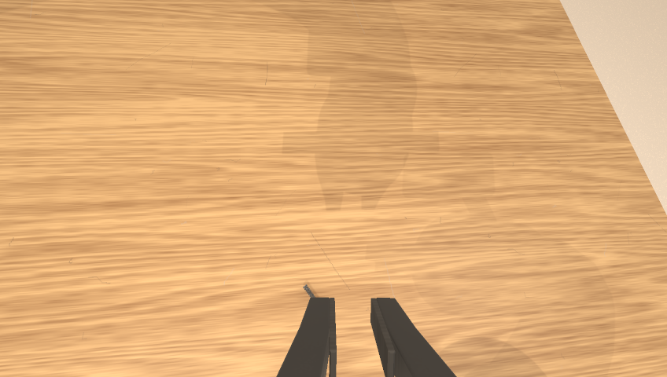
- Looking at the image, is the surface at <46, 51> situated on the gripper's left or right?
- Left.
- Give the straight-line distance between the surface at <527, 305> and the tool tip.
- The surface at <527, 305> is 182 mm away.
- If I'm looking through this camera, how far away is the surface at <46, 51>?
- About 255 mm from the camera.
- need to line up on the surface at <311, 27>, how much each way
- It needs 28 mm left and 206 mm up.
